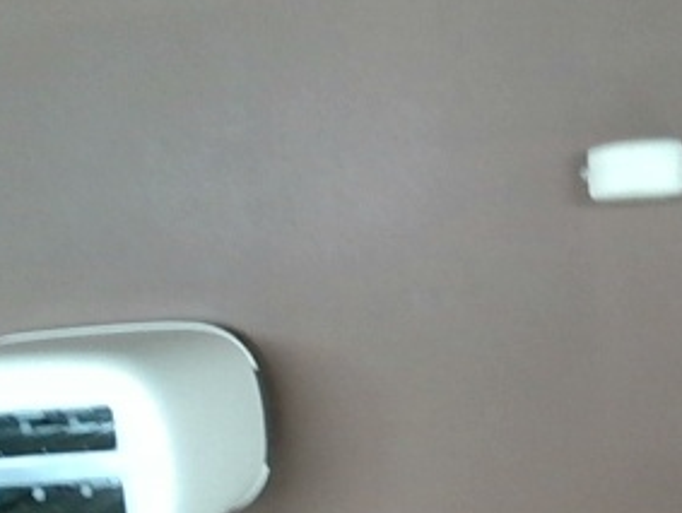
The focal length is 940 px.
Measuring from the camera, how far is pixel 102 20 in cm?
70.4

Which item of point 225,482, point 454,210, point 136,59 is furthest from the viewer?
point 136,59

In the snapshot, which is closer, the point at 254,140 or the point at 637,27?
the point at 637,27

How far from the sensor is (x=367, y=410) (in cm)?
65.9

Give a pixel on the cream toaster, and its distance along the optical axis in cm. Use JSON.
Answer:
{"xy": [42, 468], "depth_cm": 56.3}

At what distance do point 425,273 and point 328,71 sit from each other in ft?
0.498

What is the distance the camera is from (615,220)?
61.5cm

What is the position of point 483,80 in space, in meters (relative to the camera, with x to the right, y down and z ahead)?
(0.097, -0.116, 0.636)

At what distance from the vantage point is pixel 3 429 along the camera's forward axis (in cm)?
59.2

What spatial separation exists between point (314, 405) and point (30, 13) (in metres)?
0.340

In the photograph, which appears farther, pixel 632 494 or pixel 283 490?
pixel 283 490

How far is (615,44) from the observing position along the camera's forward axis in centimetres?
61.4

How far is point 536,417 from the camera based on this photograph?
629mm

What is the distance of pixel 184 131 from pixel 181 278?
10.3 cm

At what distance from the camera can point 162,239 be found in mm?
696

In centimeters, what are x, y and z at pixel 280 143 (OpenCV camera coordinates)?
(-3.9, -7.6, 67.3)

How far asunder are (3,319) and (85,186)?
11.8 cm

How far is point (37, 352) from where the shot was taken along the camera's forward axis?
1.849 ft
